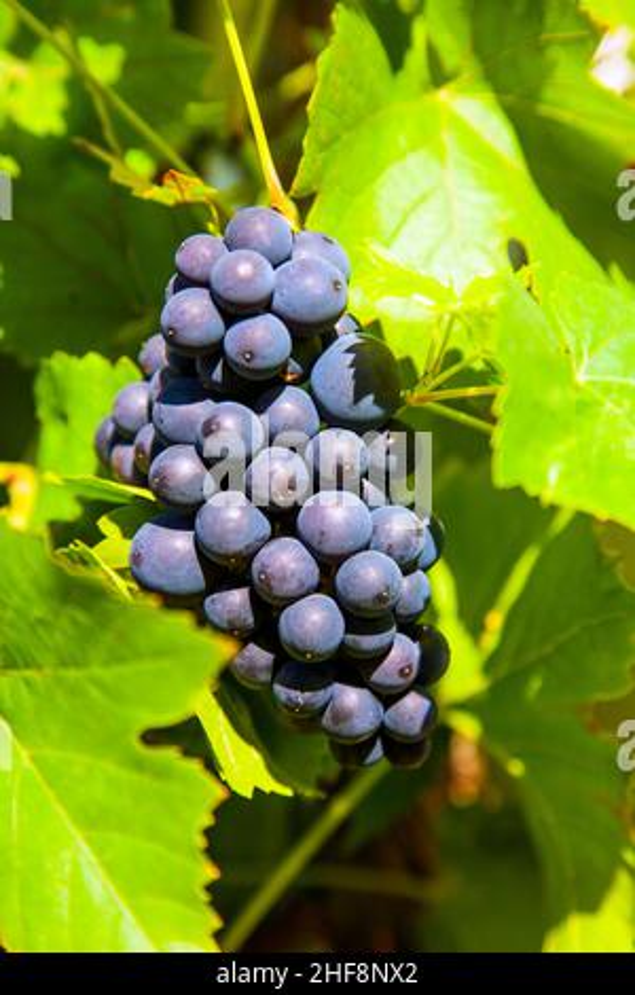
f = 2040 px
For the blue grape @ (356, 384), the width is 2cm.
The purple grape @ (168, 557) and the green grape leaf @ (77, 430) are 9cm apart.
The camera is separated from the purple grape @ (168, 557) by 40cm.
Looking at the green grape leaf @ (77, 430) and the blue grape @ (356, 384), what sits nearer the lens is the blue grape.
